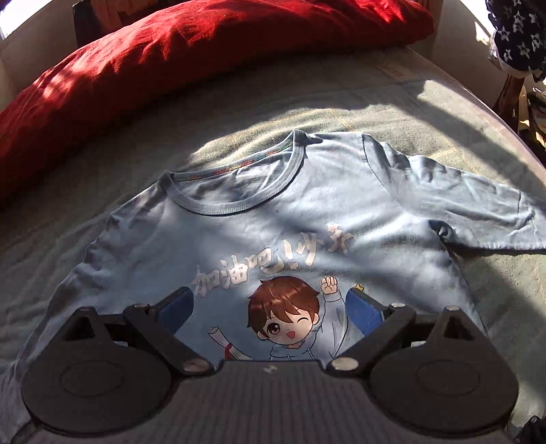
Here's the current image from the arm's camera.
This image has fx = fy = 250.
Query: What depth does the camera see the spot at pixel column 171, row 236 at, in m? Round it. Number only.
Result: 0.27
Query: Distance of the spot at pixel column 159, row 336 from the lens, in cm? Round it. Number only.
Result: 7
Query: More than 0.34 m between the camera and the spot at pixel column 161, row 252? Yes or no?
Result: no
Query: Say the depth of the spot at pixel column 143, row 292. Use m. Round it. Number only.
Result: 0.24
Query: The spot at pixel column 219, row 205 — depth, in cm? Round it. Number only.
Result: 29
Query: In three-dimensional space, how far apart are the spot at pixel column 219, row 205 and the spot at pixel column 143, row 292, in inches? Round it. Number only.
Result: 5
